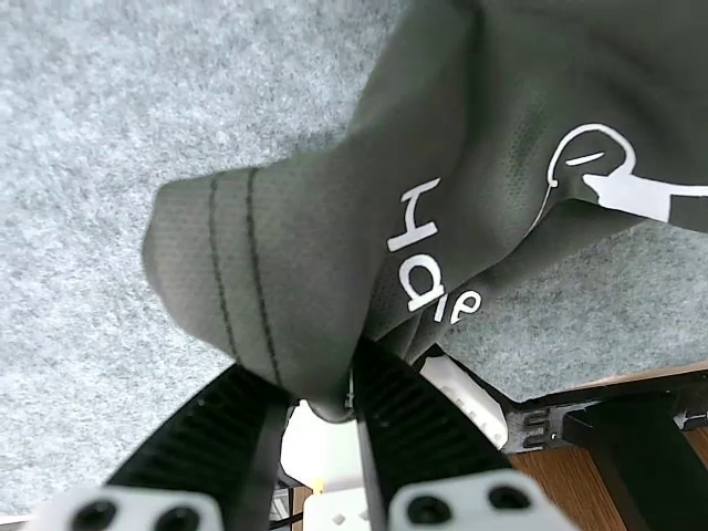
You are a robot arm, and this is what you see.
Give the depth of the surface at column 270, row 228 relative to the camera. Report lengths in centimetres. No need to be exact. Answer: 10
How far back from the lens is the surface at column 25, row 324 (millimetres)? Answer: 220
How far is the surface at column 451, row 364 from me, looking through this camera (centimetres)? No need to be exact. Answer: 23
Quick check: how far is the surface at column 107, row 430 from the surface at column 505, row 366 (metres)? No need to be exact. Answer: 0.20
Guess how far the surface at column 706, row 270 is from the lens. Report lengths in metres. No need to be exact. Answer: 0.19
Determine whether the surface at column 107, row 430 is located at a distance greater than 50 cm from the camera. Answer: no
